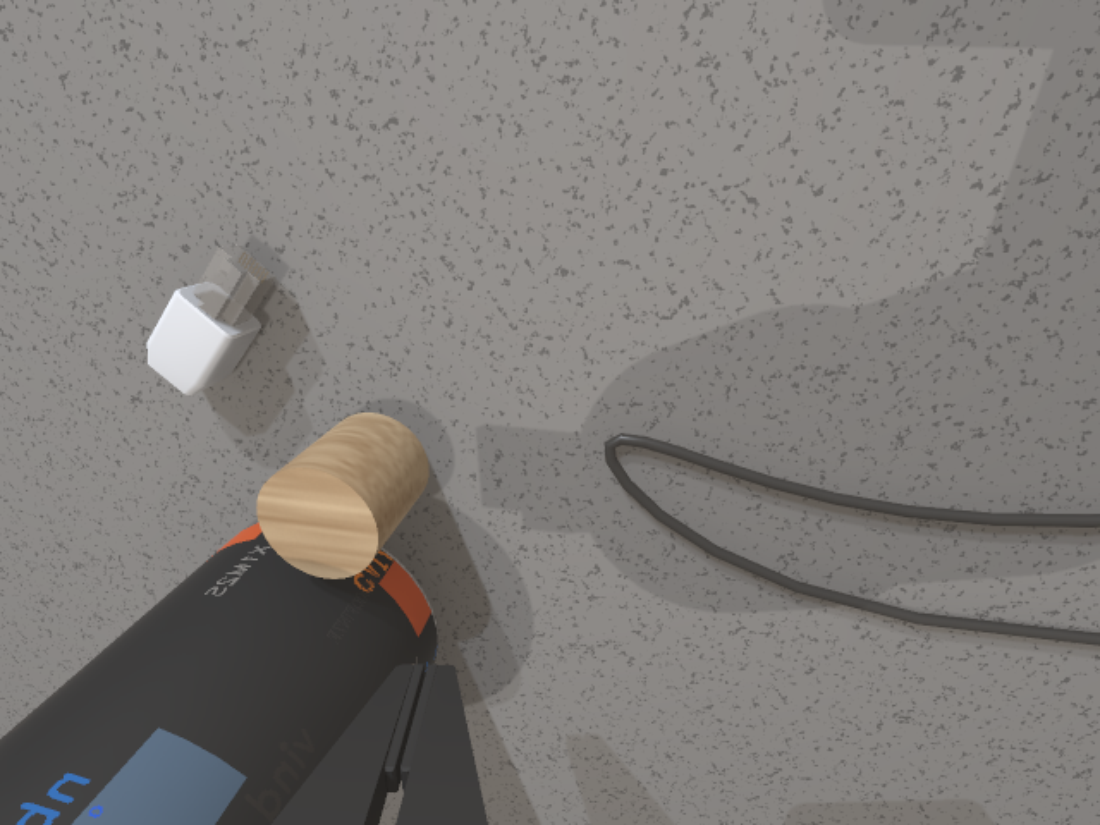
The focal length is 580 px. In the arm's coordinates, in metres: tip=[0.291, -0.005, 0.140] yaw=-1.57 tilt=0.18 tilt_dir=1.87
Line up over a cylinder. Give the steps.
Cylinder: at (344, 495)
Spot straight below the gripper: (493, 531)
Offset right in the picture ≈ -0.023 m
Offset up in the picture ≈ 0.027 m
Picture right, in the arm's axes = (cos(yaw), sin(yaw)) = (cos(-1.57), sin(-1.57)) = (0.001, -1.000)
Picture up, in the arm's axes = (-sin(yaw), cos(yaw)) = (1.000, 0.001)
Move = offset right · picture right + offset up · picture up = -0.023 · (0.001, -1.000) + 0.027 · (1.000, 0.001) = (0.027, 0.023) m
New position = tip + move = (0.291, -0.005) + (0.027, 0.023) = (0.318, 0.018) m
Distance to move = √(0.027² + 0.023²) = 0.035 m
Lined up to begin with (within 0.02 m)? 0.035 ≥ 0.02, so no
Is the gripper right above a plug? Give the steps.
Plug: at (210, 322)
Spot straight below the gripper: (493, 531)
Offset right in the picture ≈ -0.062 m
Offset up in the picture ≈ 0.060 m
Picture right, in the arm's axes = (cos(yaw), sin(yaw)) = (cos(-1.57), sin(-1.57)) = (0.001, -1.000)
Picture up, in the arm's axes = (-sin(yaw), cos(yaw)) = (1.000, 0.001)
Move = offset right · picture right + offset up · picture up = -0.062 · (0.001, -1.000) + 0.060 · (1.000, 0.001) = (0.060, 0.062) m
New position = tip + move = (0.291, -0.005) + (0.060, 0.062) = (0.351, 0.057) m
Distance to move = √(0.060² + 0.062²) = 0.086 m
Lined up (within 0.02 m)? 0.086 ≥ 0.02, so no
